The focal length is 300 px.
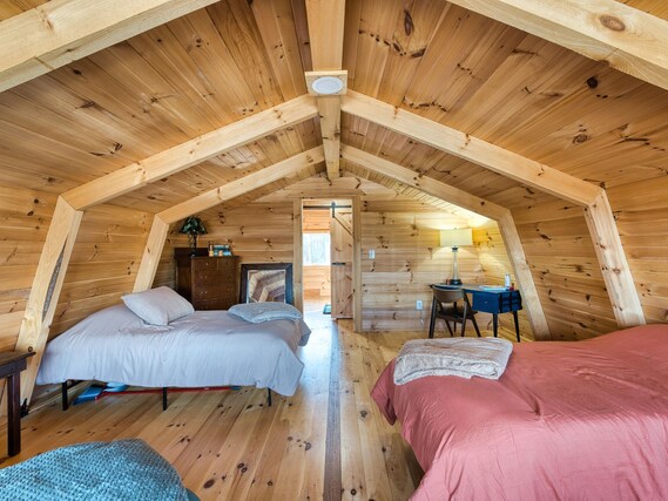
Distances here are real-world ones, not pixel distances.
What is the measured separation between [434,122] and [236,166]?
1961 millimetres

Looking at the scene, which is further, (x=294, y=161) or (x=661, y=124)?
(x=294, y=161)

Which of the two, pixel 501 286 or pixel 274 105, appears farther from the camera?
pixel 501 286

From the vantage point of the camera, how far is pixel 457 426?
1222 millimetres

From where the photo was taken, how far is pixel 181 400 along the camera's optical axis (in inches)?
104

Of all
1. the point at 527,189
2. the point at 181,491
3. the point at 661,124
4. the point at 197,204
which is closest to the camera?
the point at 181,491

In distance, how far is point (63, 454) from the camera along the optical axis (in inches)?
33.0

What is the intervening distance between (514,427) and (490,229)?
3184 millimetres

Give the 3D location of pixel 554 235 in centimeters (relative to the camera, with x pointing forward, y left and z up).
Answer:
(258, -189, 13)

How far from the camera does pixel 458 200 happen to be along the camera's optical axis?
3284 millimetres

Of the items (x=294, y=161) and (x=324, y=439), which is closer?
(x=324, y=439)

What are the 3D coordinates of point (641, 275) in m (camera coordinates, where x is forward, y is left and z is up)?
(1.99, -2.04, -0.16)

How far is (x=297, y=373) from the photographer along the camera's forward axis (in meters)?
2.33

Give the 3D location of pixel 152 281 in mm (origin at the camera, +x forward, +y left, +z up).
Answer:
(3441, 2035, -340)

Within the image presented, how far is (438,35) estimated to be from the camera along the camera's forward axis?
4.52 feet

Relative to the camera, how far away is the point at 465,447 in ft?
3.76

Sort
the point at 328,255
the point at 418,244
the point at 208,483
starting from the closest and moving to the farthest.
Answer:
1. the point at 208,483
2. the point at 418,244
3. the point at 328,255

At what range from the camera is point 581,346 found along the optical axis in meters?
2.07

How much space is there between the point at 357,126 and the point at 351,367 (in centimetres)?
245

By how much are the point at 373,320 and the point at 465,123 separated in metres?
3.23

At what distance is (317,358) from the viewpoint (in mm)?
3586

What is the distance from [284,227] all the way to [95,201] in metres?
2.56

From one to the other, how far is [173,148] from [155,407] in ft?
6.82
